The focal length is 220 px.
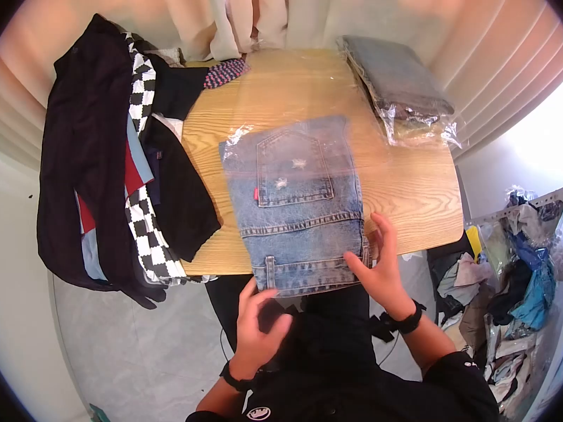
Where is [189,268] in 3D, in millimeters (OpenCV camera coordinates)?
(-173, 110, 370)

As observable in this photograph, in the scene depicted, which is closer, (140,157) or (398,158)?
(140,157)

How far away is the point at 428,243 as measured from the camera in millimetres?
386

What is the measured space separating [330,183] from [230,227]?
19.6 cm

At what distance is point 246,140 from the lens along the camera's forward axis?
1.267ft

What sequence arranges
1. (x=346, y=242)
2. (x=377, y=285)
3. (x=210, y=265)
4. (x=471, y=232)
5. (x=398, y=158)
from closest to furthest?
(x=377, y=285), (x=346, y=242), (x=210, y=265), (x=398, y=158), (x=471, y=232)

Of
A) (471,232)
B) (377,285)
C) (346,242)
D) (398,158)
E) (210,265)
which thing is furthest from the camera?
(471,232)

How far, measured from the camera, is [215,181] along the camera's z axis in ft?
1.327

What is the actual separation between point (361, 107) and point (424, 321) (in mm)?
462

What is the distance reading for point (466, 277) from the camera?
0.818m

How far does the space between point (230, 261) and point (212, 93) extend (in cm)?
40.2

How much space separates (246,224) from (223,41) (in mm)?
418

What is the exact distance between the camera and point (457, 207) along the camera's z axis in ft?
1.335

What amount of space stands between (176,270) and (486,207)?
2177 mm

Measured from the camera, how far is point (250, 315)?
0.296m

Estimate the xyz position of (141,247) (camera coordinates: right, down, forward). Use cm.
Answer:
(-26.6, 7.2, 34.4)

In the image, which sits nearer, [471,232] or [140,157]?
[140,157]

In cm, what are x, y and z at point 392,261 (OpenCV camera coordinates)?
(17.3, 8.1, 29.8)

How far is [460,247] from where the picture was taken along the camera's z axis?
0.866 metres

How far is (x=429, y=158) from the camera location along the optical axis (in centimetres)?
42.9

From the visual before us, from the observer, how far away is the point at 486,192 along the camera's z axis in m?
1.219

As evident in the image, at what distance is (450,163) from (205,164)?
1.968ft

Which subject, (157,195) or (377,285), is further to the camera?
(157,195)
